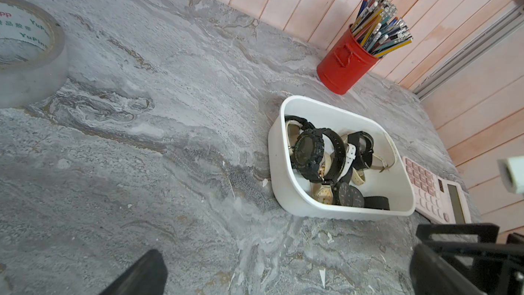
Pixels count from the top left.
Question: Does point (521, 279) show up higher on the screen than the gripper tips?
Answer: No.

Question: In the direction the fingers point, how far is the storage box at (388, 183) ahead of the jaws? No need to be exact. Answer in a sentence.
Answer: That'd be 27 cm.

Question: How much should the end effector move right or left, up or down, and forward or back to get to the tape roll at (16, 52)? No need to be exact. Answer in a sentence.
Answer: Head 29 cm to the left, 3 cm up and 21 cm forward.

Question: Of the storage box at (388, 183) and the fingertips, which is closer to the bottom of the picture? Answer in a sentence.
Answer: The fingertips are nearer the bottom of the picture than the storage box at (388, 183).

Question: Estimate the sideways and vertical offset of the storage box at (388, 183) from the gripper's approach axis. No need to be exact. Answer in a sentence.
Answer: In the tool frame, pointing the fingers straight at the storage box at (388, 183) calls for a shift of 17 cm to the right and 20 cm down.

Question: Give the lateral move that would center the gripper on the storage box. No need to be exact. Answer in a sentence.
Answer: I'd say 17 cm to the right.

